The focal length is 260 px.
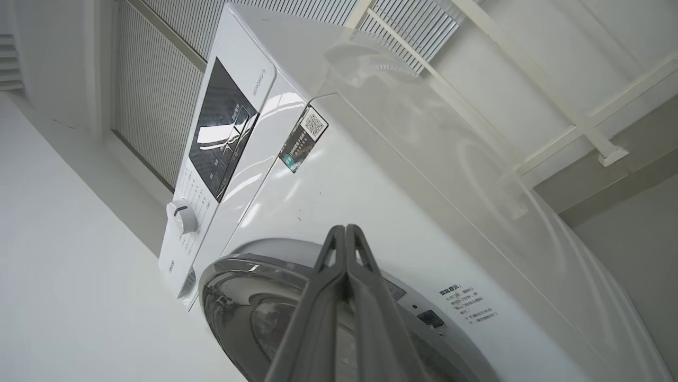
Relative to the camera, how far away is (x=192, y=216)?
378mm

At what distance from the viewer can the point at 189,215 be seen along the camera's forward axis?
1.233ft
